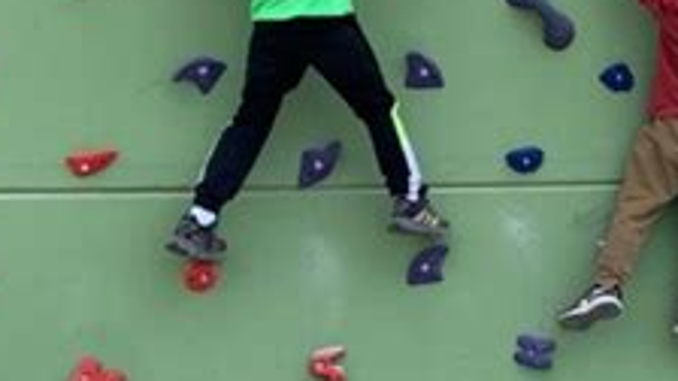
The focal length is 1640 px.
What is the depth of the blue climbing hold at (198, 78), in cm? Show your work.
Edge pixels: (176, 69), (217, 85)
Actual size ≈ 14.5 cm
Apparent size = √((217 - 176)² + (85 - 69)²) = 44 px
Depth = focal length · actual size / apparent size = 1640 · 14.5 / 44 = 540.5 cm
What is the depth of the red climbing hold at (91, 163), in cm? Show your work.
Edge pixels: (64, 164), (118, 159)
Actual size ≈ 17.4 cm
Apparent size = √((118 - 64)² + (164 - 159)²) = 54 px
Depth = focal length · actual size / apparent size = 1640 · 17.4 / 54 = 528.4 cm
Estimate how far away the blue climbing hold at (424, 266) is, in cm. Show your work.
Edge pixels: (427, 242), (427, 285)
Actual size ≈ 14.9 cm
Apparent size = 285 - 242 = 43 px
Depth = focal length · actual size / apparent size = 1640 · 14.9 / 43 = 568.3 cm
